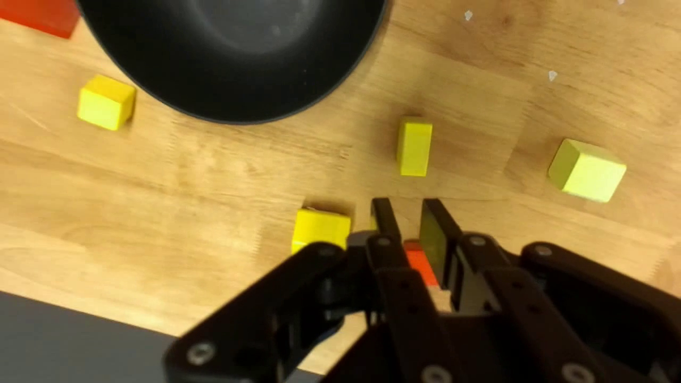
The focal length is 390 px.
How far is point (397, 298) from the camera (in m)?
0.09
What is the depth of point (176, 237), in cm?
32.9
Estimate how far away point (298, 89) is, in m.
0.24
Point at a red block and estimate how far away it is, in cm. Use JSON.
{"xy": [50, 16], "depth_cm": 25.8}
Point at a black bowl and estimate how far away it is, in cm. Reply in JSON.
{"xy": [240, 60], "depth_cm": 26.9}
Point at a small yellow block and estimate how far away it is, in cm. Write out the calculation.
Position in the image: (587, 171)
Edges: (578, 195), (595, 146)
Span in the image = √((595 − 578)² + (195 − 146)²) = 52 px
Real span ≈ 3.8 cm
Depth = focal length × real span ÷ span in the image = 390 × 3.8 ÷ 52 = 28.5 cm
